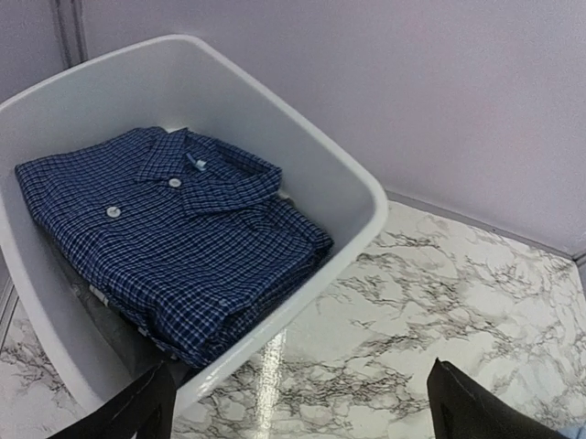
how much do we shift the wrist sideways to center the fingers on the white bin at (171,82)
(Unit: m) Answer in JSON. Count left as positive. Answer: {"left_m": 0.168}
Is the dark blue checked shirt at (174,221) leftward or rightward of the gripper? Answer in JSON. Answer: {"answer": "left"}
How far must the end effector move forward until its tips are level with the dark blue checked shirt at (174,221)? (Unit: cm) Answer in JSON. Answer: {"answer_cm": 17.7}
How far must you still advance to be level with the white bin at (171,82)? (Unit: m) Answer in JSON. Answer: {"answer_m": 0.334}
